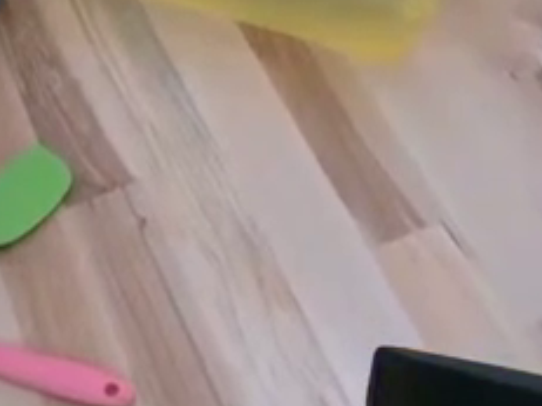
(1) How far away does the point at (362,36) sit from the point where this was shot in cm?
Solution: 43.1 centimeters.
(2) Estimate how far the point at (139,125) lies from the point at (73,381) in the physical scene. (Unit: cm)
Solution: 14.9 centimeters.
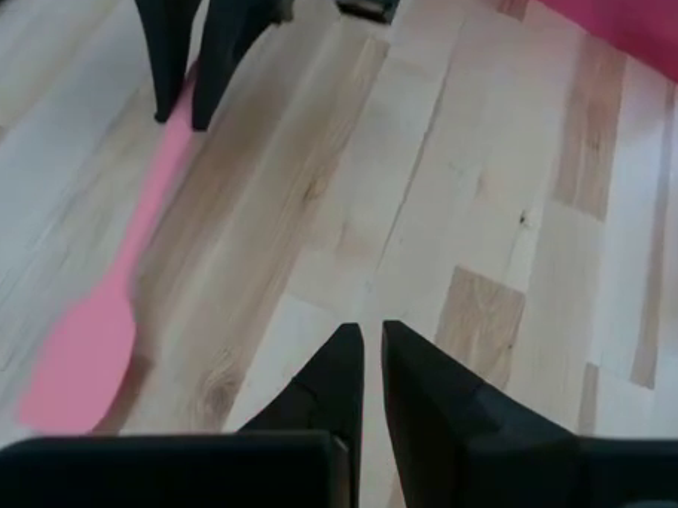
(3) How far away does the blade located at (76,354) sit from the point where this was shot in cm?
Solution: 22.5 centimeters.
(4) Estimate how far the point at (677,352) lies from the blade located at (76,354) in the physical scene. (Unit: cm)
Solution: 33.7 centimeters.
